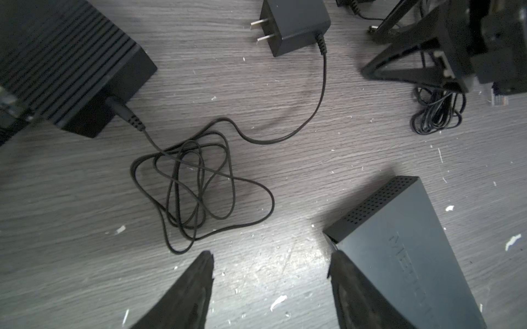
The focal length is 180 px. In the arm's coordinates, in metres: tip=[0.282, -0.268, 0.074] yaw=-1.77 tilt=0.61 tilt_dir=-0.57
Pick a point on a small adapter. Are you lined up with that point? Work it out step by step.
Small adapter: pixel (293, 22)
Going straight down, the gripper lands at: (249, 230)
Gap right in the picture ≈ 0.030 m
Gap up in the picture ≈ 0.156 m
Picture right, in the arm's axes = (cos(yaw), sin(yaw)) = (cos(-1.77), sin(-1.77)) = (-0.198, -0.980)
Picture up, in the arm's axes = (-sin(yaw), cos(yaw)) = (0.980, -0.198)
Move = gap right × picture right + gap up × picture up = 0.030 × (-0.198, -0.980) + 0.156 × (0.980, -0.198) = (0.147, -0.060) m
Target = tip + move = (0.282, -0.268) + (0.147, -0.060) = (0.429, -0.328) m
Distance to move = √(0.147² + (-0.060)²) = 0.159 m
Lined up (within 0.02 m)? 0.159 ≥ 0.02, so no
